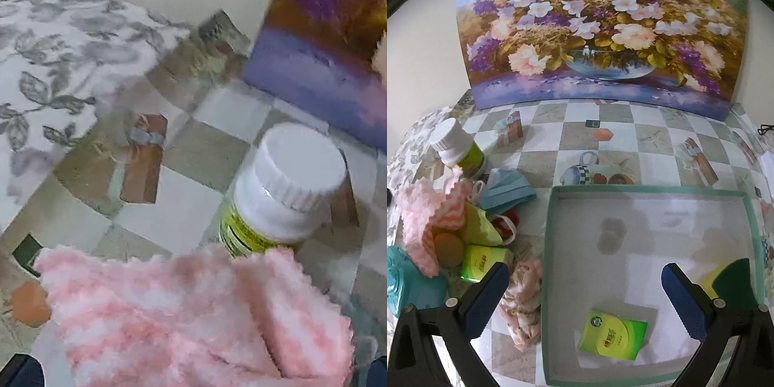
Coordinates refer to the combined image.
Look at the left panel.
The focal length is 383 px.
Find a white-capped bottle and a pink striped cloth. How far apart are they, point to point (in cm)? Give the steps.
White-capped bottle: at (282, 188), depth ≈ 19.2 cm
Pink striped cloth: at (198, 350), depth ≈ 17.0 cm
Gap in the image plane ≈ 8.8 cm
Depth gap = 19.2 − 17.0 = 2.2 cm
Total distance = √(gap in the image plane² + depth gap²) = √(8.8² + 2.2²) = 9.1 cm
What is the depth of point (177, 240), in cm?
27.4
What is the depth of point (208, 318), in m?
0.165
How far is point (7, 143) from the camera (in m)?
0.288
